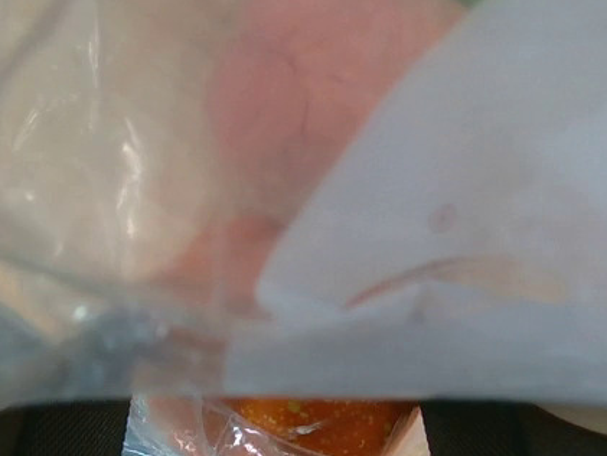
1. From this vantage point, how far off is the surface at (90,208) in centimetres?
18.6 cm
2. Estimate, in the real 3D scene, the distance from the peach-red fruit located at (317,62) to the white label located at (548,192). (Unit: centimetres)
7.7 cm
3. How far away from the viewer does the peach-red fruit located at (317,62) sit in centimetres?
16.4 cm
4. In this picture, how far from the camera is the white label located at (548,192) in centimetres?
16.5 cm
5. What distance separates the surface at (519,332) from the camera in centimetres?
17.5 cm
